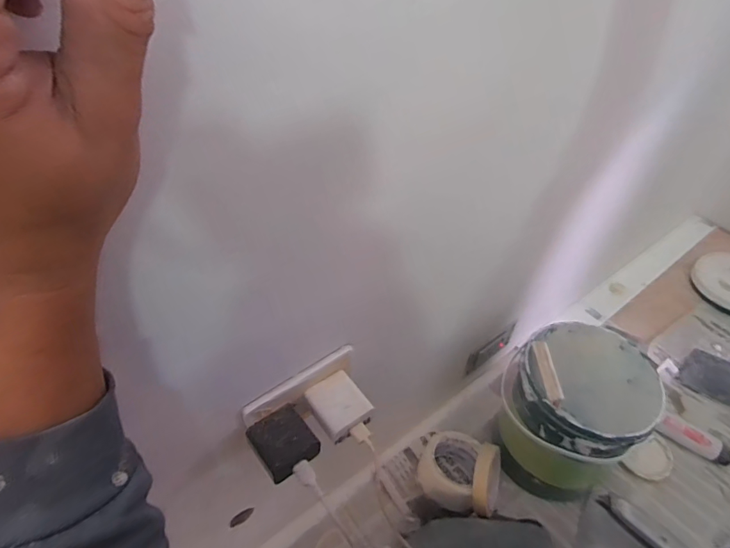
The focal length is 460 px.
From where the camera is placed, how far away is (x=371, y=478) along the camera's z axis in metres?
0.699

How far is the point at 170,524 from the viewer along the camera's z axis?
443 millimetres

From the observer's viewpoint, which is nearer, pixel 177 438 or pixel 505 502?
pixel 177 438

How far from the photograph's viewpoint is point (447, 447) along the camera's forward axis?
706 mm

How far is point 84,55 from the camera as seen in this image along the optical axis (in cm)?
12.8

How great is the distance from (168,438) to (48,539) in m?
0.187

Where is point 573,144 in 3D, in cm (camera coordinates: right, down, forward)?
(23.1, -14.4, 50.6)

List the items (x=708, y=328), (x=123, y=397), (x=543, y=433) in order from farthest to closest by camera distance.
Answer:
(x=708, y=328)
(x=543, y=433)
(x=123, y=397)

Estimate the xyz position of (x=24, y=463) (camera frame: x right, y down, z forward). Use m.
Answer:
(-0.129, 0.072, 0.173)

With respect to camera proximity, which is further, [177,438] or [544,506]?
[544,506]

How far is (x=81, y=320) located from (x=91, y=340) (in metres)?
0.015

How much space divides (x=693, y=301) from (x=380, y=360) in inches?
34.15

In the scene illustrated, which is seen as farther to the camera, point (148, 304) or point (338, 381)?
point (338, 381)

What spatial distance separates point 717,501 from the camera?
0.706 meters

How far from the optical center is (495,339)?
77.7 cm

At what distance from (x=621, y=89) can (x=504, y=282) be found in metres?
0.263

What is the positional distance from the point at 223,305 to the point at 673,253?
110.6 cm

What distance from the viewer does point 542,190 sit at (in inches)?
20.86

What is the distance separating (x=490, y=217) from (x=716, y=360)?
693 mm

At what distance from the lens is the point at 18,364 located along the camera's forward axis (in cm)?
17.3

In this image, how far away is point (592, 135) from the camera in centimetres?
52.2

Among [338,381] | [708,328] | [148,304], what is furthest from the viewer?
[708,328]

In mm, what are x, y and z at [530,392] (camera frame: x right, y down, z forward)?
(212, 152, 584)
